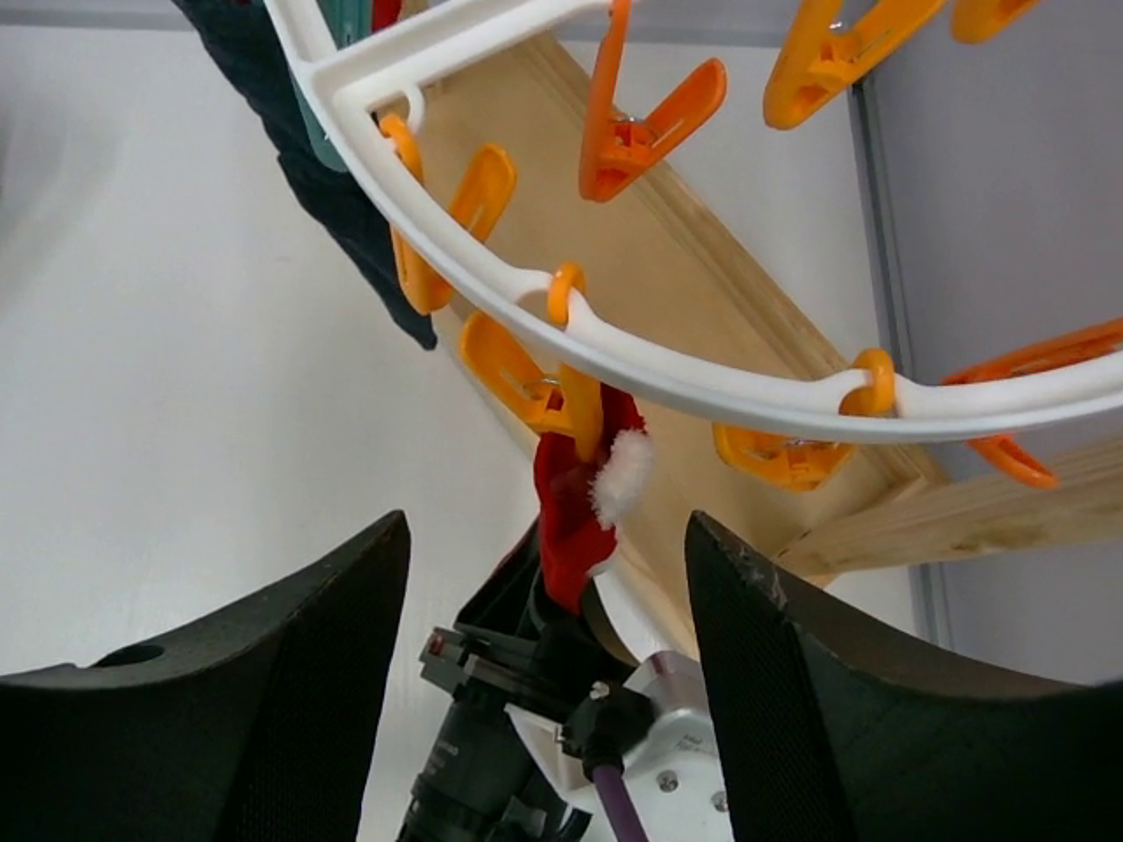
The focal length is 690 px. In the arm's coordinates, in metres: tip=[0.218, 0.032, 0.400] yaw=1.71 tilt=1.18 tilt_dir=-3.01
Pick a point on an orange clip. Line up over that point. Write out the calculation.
Orange clip: at (579, 413)
Where the gripper would land: (538, 576)
Offset right in the image ≈ 0.008 m
Offset up in the image ≈ 0.028 m
Image right, in the arm's axes = (cos(yaw), sin(yaw)) = (cos(1.71), sin(1.71)) = (-0.139, 0.990)
Image up, in the arm's axes = (-sin(yaw), cos(yaw)) = (-0.990, -0.139)
Move = offset right × image right + offset up × image up = 0.008 × (-0.139, 0.990) + 0.028 × (-0.990, -0.139) = (-0.029, 0.004) m
Goal = tip + move = (0.218, 0.032) + (-0.029, 0.004) = (0.189, 0.036) m
Length of the move = √((-0.029)² + 0.004²) = 0.029 m
Lined up already (within 0.02 m)? 0.029 ≥ 0.02, so no
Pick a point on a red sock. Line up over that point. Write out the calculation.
Red sock: at (578, 509)
Where the gripper would land: (538, 576)
Offset right in the image ≈ 0.009 m
Offset up in the image ≈ 0.010 m
Image right, in the arm's axes = (cos(yaw), sin(yaw)) = (cos(1.71), sin(1.71)) = (-0.139, 0.990)
Image up, in the arm's axes = (-sin(yaw), cos(yaw)) = (-0.990, -0.139)
Move = offset right × image right + offset up × image up = 0.009 × (-0.139, 0.990) + 0.010 × (-0.990, -0.139) = (-0.011, 0.008) m
Goal = tip + move = (0.218, 0.032) + (-0.011, 0.008) = (0.207, 0.040) m
Length of the move = √((-0.011)² + 0.008²) = 0.014 m
Lined up already (within 0.02 m)? 0.014 < 0.02, so yes
